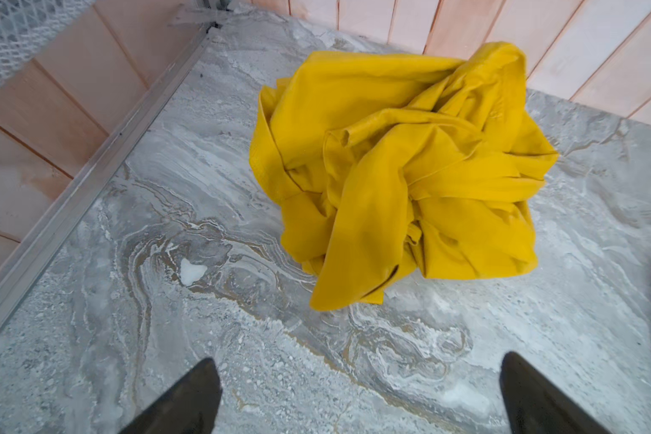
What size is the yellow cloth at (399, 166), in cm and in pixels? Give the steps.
Physical size ≈ 23.2 cm
Endpoints: (267, 194), (544, 137)
Apparent size = √((544 − 267)² + (194 − 137)²) = 283 px
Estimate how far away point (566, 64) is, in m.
0.340
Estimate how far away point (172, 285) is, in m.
0.220
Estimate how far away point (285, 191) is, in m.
0.224
